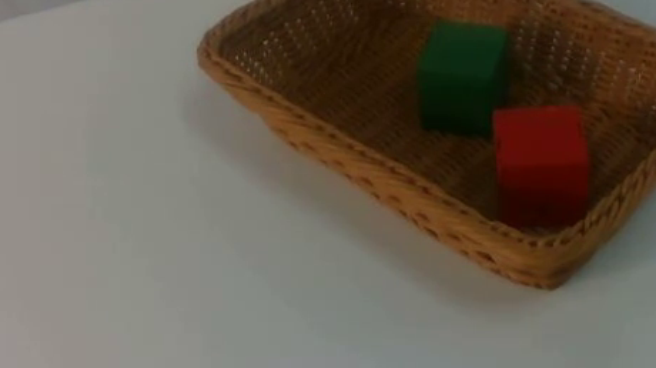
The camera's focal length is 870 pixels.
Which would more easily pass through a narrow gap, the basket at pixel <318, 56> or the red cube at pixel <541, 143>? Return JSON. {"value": "the red cube"}
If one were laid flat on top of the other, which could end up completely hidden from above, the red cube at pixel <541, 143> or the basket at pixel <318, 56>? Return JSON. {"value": "the red cube"}
